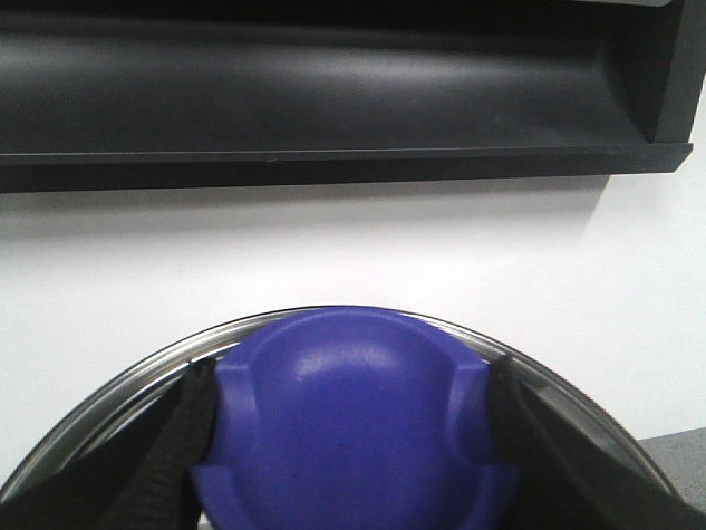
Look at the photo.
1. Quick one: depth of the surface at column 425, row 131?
37.8 centimeters
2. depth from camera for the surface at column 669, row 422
60.0 centimeters
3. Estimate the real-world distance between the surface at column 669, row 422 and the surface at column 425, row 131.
44.7 centimeters
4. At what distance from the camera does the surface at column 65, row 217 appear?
37.9 centimeters
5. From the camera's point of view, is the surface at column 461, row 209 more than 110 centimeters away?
No
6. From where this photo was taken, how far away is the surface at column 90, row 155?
30.8 centimeters
